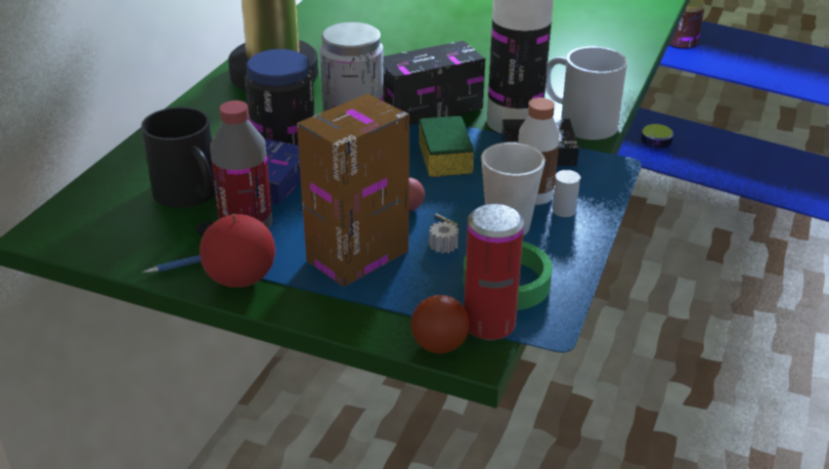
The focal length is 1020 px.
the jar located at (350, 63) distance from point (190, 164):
0.24 m
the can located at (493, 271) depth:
0.97 m
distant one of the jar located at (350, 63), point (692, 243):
point (692, 243)
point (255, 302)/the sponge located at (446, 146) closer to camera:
point (255, 302)
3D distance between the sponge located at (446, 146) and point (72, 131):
0.50 m
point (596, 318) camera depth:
2.23 m
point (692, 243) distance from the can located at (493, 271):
1.61 m
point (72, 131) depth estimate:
1.35 m
